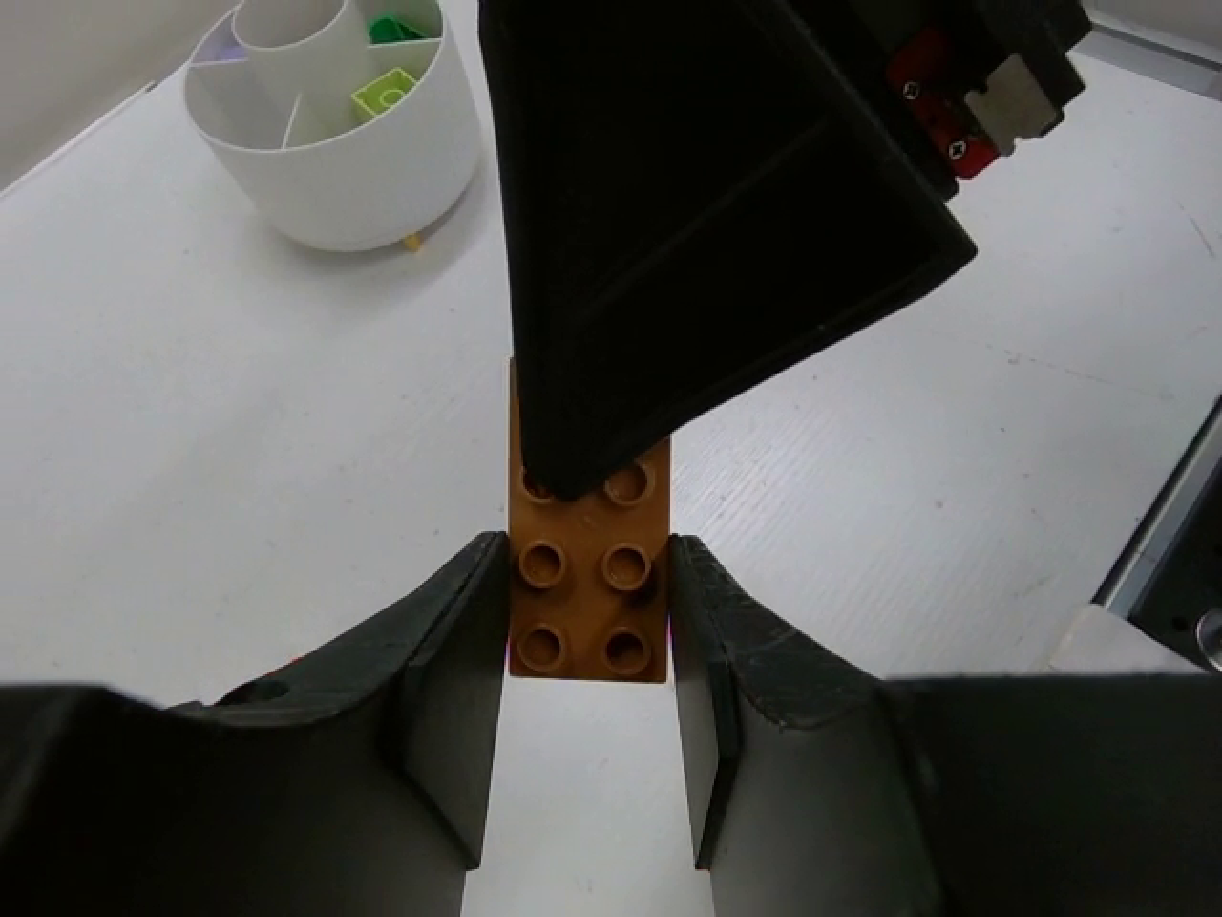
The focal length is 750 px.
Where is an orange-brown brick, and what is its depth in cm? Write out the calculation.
Location: (592, 574)
Opposite edges: (508, 521), (669, 521)
Size in pixels = 669 - 508 = 161 px
Actual size ≈ 3.1 cm
Depth = focal length · actual size / size in pixels = 750 · 3.1 / 161 = 14.4 cm
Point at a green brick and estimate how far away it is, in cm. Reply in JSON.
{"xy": [398, 29], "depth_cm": 40.5}
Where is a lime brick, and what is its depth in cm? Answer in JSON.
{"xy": [386, 92], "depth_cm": 39.2}
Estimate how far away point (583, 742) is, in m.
0.324
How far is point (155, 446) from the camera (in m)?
0.419
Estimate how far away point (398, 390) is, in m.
0.414
